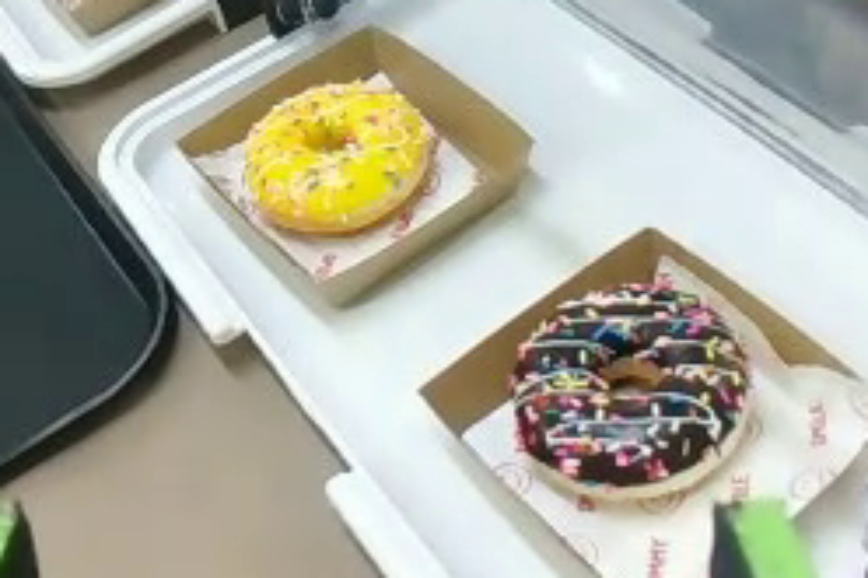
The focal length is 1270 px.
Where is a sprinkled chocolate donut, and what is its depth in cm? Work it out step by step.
Pixel: (628, 387)
Edge pixels: (512, 390), (747, 390)
Size in the image = 747 − 512 = 235 px
True size ≈ 8.8 cm
Distance = focal length × true size ÷ size in the image = 1270 × 8.8 ÷ 235 = 47.6 cm
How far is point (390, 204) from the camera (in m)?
0.584
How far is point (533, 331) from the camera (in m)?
0.502
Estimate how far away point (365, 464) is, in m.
0.479
